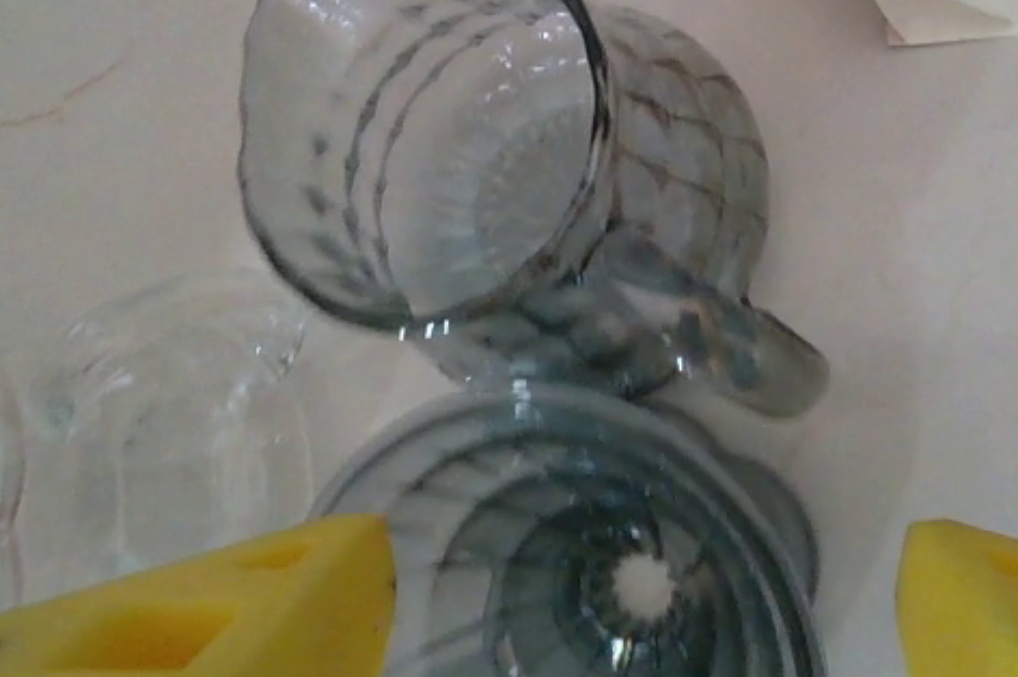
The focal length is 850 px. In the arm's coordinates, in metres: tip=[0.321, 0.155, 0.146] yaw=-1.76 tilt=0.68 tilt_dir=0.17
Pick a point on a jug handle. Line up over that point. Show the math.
Jug handle: pixel (732, 346)
Going straight down, the gripper lands at: (735, 498)
Offset right in the picture: about 0.000 m
Offset up in the picture: about 0.026 m
Picture right, in the arm's axes = (cos(yaw), sin(yaw)) = (cos(-1.76), sin(-1.76)) = (-0.188, -0.982)
Picture up, in the arm's axes = (-sin(yaw), cos(yaw)) = (0.982, -0.188)
Move = offset right * picture right + offset up * picture up = 0.000 * (-0.188, -0.982) + 0.026 * (0.982, -0.188) = (0.026, -0.005) m
New position = tip + move = (0.321, 0.155) + (0.026, -0.005) = (0.347, 0.150) m
Length of the move = sqrt(0.026^2 + (-0.005)^2) = 0.026 m
Lined up already (within 0.02 m)? 0.026 >= 0.02, so no
